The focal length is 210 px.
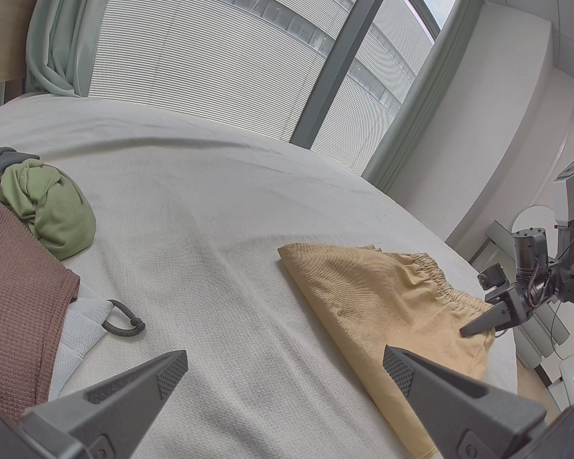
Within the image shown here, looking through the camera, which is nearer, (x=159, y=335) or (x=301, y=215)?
(x=159, y=335)

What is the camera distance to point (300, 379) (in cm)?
13.7

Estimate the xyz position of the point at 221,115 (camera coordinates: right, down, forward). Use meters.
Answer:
(-0.367, -0.655, 1.092)

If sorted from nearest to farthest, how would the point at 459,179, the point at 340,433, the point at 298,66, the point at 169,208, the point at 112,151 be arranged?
the point at 340,433, the point at 169,208, the point at 112,151, the point at 298,66, the point at 459,179

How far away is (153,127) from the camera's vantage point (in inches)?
18.26

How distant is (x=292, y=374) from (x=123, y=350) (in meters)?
0.12

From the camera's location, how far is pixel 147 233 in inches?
7.57

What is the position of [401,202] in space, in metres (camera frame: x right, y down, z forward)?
(1.134, -0.283, 1.936)

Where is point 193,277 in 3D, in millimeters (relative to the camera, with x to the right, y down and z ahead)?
(-85, 42, 176)

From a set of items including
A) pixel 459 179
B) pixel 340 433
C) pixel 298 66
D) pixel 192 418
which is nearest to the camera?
pixel 192 418

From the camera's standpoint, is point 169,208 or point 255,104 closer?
point 169,208

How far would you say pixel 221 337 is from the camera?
0.465 ft

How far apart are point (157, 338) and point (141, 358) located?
0.062 ft

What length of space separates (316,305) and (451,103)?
7.743 ft

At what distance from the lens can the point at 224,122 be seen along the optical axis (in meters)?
1.12

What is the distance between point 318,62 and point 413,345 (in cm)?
157.7

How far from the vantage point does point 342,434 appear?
10.7 centimetres

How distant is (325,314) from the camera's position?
0.19 m

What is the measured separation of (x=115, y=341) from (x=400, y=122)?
2.04 m

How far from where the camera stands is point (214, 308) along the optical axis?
0.16 m

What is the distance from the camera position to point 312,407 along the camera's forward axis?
12.1cm

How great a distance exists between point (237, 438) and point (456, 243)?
259.8 centimetres

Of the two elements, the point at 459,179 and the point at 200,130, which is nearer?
the point at 200,130
